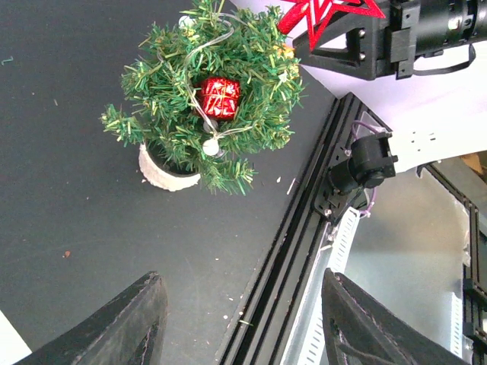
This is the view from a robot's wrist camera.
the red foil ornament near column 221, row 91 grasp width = 1.3 inches
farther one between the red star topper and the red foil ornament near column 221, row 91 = the red foil ornament
